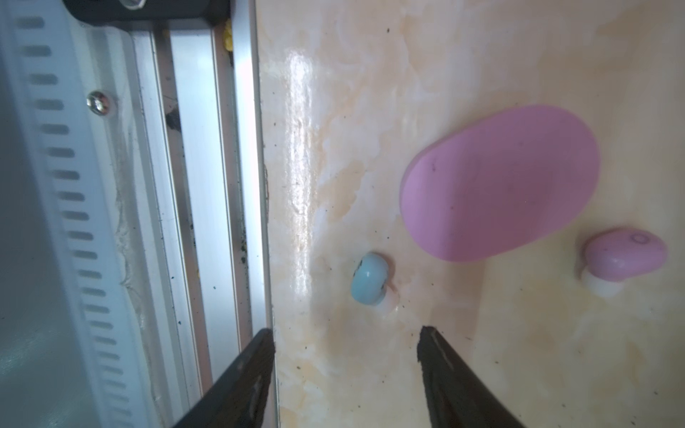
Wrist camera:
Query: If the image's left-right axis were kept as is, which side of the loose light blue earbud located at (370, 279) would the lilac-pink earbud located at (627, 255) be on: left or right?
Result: right
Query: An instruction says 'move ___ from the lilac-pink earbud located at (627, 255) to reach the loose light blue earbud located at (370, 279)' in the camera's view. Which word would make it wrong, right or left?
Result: right
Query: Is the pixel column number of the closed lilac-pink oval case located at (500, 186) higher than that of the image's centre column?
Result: yes
